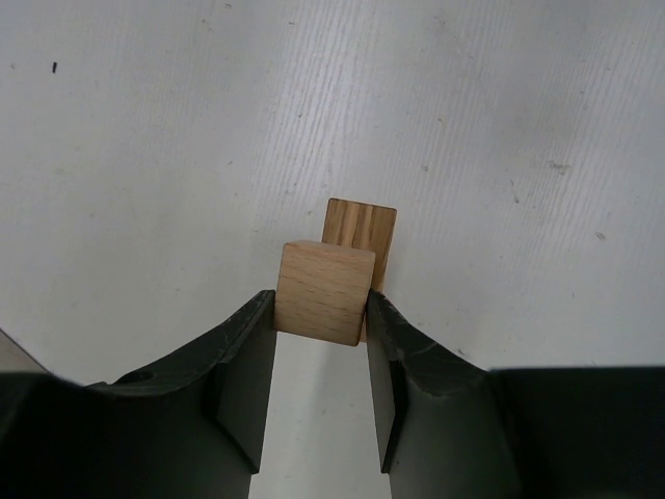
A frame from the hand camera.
Question: depth check: the surface at (215, 438) vs the surface at (363, 189), which is farther
Answer: the surface at (363, 189)

Question: What is the depth value of the surface at (628, 181)?
Answer: 26.2 cm

Question: How far off is the surface at (302, 364) from whoever took this picture?
Answer: 28.8 cm

Question: the depth at the surface at (308, 442)?
Answer: 29.4 cm

Question: How far is the surface at (347, 139) from where the picture was taken?
Answer: 27.1 cm

Question: Report the depth value at the surface at (254, 51).
Answer: 26.9 cm

Question: Estimate the distance that separates the surface at (254, 51) and the surface at (215, 438).
Answer: 26.0 cm

